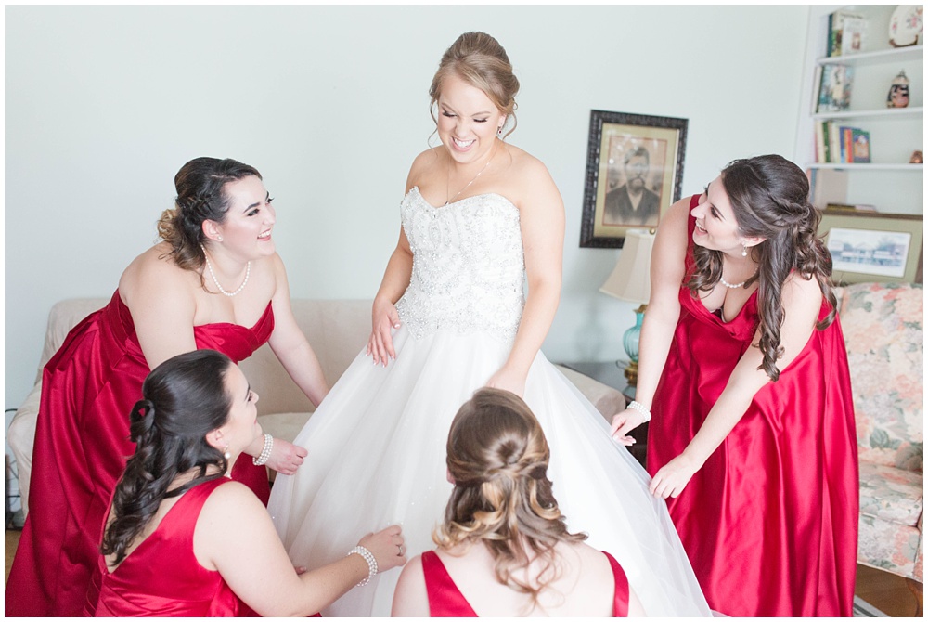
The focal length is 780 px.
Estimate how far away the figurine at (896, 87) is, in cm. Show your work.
Edge pixels: (900, 70), (900, 108)
Real span ≈ 18.8 cm
Span in pixels = 108 - 70 = 38 px
Depth = focal length × real span / span in pixels = 780 × 18.8 / 38 = 385.9 cm
